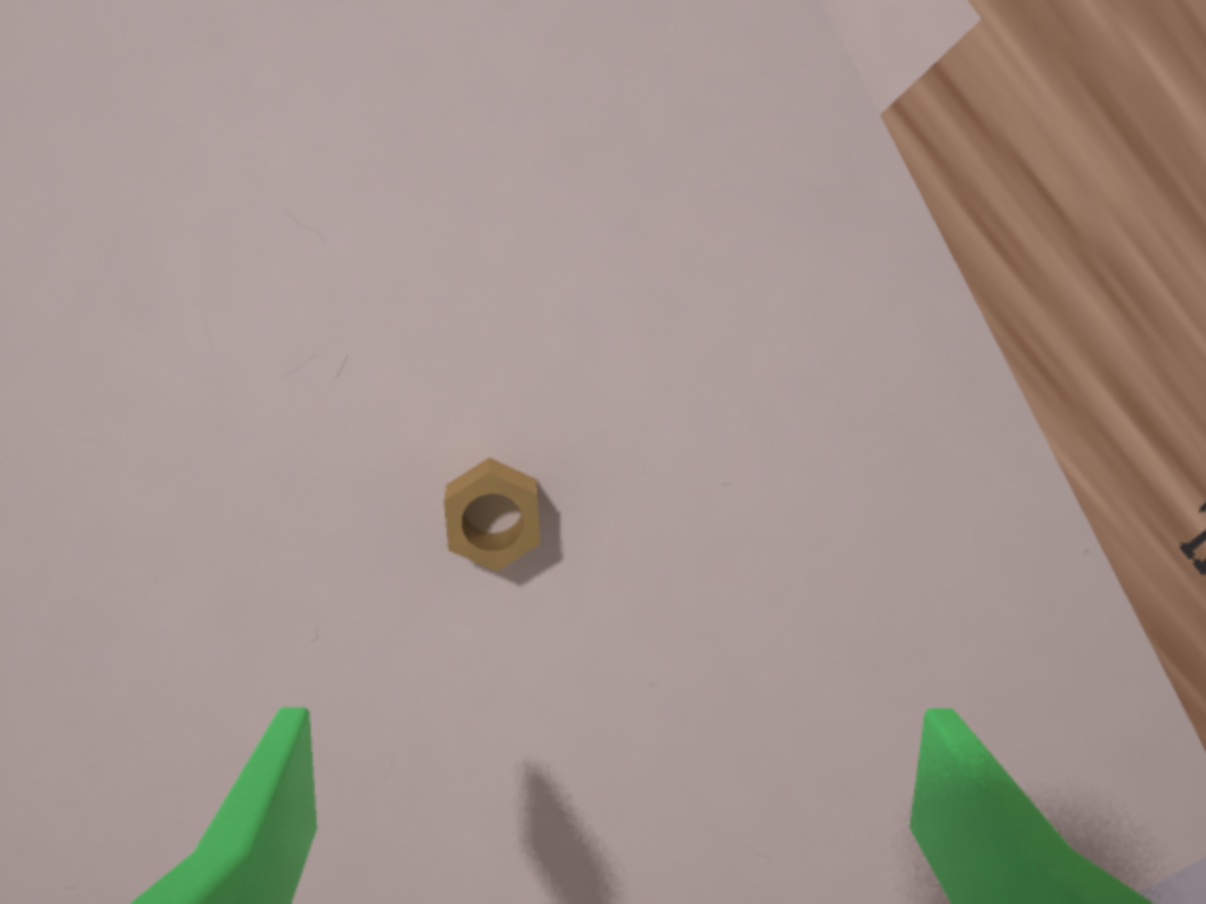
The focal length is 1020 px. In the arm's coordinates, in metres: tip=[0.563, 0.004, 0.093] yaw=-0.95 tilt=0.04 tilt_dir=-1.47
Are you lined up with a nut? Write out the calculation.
Nut: at (483, 541)
Where the gripper would land: (581, 566)
Offset right in the picture ≈ -0.018 m
Offset up in the picture ≈ 0.007 m
Picture right, in the arm's axes = (cos(yaw), sin(yaw)) = (cos(-0.95), sin(-0.95)) = (0.582, -0.813)
Picture up, in the arm's axes = (-sin(yaw), cos(yaw)) = (0.813, 0.582)
Move = offset right · picture right + offset up · picture up = -0.018 · (0.582, -0.813) + 0.007 · (0.813, 0.582) = (-0.005, 0.019) m
Target = tip + move = (0.563, 0.004) + (-0.005, 0.019) = (0.558, 0.023) m
Length of the move = √((-0.005)² + 0.019²) = 0.01965 m
Lined up (within 0.02 m)? 0.01965 < 0.02, so yes
